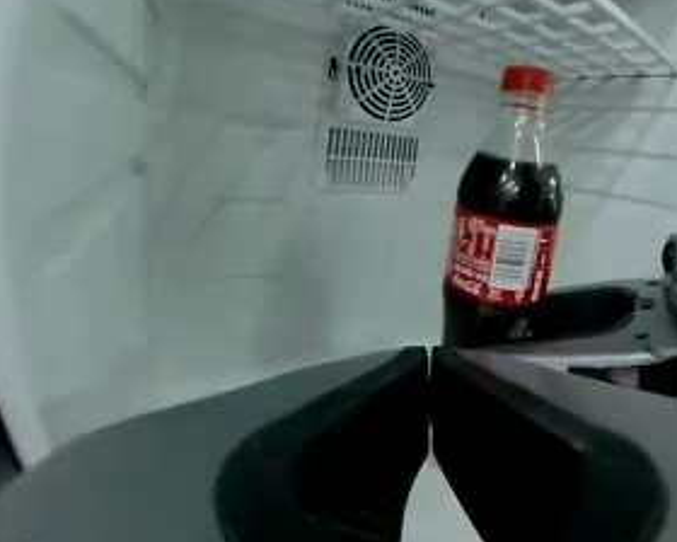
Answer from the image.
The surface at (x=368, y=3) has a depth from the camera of 19.9 centimeters.
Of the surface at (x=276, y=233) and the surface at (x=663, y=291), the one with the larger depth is the surface at (x=276, y=233).
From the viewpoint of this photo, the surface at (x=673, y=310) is 12.9 centimeters away.
